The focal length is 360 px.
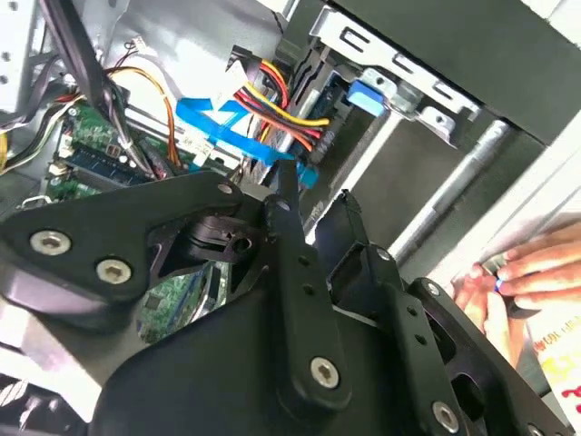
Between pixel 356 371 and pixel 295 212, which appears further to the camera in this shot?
pixel 295 212

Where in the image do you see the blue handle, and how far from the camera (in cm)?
(370,96), 16.0 cm

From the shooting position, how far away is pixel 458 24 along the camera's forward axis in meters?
0.137

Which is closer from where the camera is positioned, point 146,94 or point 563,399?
point 146,94

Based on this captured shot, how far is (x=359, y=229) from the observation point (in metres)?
0.133

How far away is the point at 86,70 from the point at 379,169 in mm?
214

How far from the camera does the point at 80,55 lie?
0.177m

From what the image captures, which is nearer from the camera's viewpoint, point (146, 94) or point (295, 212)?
point (295, 212)

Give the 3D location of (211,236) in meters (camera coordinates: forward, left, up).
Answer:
(0.104, 0.022, -0.006)

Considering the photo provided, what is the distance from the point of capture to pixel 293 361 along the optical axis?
6.2 cm

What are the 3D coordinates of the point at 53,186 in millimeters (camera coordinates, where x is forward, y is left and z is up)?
(328, 217, 27)

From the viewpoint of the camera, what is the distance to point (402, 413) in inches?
2.63

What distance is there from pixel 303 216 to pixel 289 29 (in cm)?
9.6

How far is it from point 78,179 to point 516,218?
44.9cm

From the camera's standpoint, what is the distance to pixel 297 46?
141 millimetres

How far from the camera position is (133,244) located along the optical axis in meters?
0.073

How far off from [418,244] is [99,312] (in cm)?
16.4

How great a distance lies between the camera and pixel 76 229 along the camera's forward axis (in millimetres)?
70
